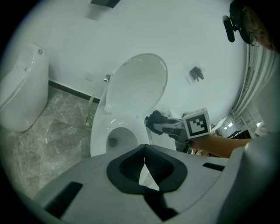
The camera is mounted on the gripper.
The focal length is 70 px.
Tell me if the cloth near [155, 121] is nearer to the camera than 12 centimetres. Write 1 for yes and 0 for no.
0

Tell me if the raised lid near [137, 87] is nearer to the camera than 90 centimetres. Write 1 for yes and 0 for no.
1

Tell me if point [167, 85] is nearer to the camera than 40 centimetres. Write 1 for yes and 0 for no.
0

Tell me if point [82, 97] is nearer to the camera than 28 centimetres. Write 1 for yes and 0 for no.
0

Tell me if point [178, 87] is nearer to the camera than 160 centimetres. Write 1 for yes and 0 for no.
1

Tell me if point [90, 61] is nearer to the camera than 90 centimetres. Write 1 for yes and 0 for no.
1

